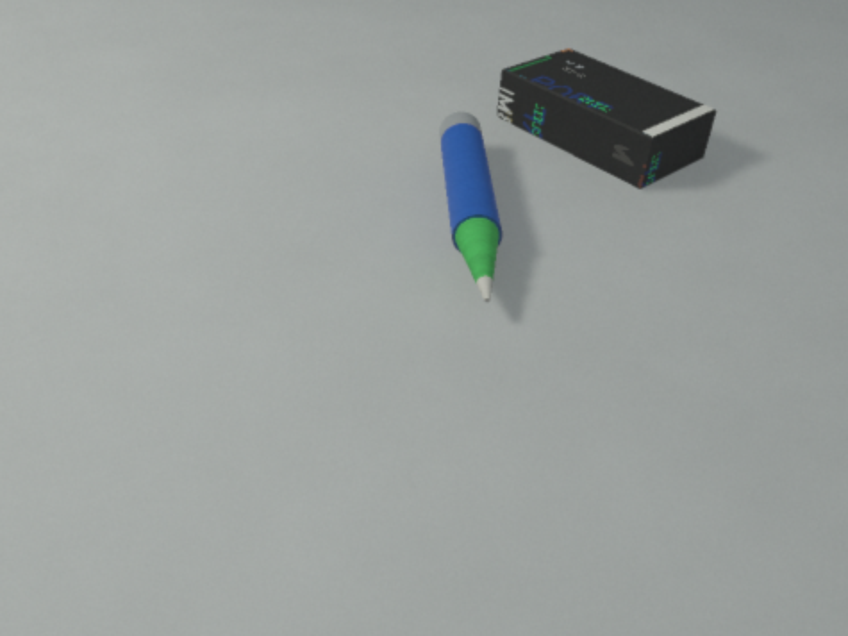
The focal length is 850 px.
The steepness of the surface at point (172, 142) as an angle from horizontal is 0 degrees.
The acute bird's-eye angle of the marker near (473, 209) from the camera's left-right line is 88 degrees.
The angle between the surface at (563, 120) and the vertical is 0 degrees.
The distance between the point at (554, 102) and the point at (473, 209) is 86 mm.
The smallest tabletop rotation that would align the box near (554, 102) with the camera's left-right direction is 48 degrees.
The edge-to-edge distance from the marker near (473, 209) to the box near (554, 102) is 27 mm.
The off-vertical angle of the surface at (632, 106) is 90 degrees.
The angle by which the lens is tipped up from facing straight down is 52 degrees.
